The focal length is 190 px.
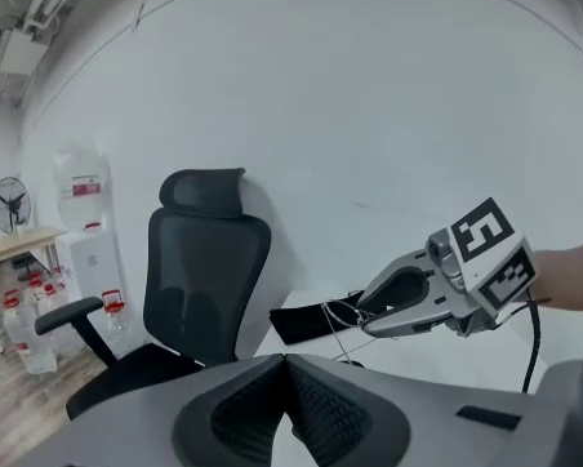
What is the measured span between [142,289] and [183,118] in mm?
937

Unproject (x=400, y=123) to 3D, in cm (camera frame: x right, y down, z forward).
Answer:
(32.5, -33.9, 51.6)

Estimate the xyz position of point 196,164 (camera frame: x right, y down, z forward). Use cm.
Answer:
(-36.6, -27.7, 70.5)

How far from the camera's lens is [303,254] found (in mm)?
665

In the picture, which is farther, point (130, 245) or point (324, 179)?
point (130, 245)

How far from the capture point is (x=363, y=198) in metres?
0.586

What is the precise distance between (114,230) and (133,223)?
0.231 metres

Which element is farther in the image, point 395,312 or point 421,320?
point 395,312

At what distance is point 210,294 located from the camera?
595 millimetres

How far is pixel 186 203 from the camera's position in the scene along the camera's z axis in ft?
2.080

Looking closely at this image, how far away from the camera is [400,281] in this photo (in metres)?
0.227

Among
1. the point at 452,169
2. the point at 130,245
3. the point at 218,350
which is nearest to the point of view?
the point at 452,169

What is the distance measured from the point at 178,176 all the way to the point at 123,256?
73.7cm

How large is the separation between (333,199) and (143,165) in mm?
870

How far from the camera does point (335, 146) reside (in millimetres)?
578

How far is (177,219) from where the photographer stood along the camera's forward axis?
0.651 m

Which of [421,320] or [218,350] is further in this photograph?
[218,350]

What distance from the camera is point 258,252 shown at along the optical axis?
1.842 ft

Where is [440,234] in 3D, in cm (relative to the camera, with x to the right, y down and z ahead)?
(16.0, -0.3, 18.2)

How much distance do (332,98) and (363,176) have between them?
0.860ft

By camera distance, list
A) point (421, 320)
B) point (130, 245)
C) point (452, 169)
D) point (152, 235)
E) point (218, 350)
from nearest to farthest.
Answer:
point (421, 320) → point (452, 169) → point (218, 350) → point (152, 235) → point (130, 245)

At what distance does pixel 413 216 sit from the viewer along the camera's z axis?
1.822 ft

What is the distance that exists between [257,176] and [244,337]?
2.283ft
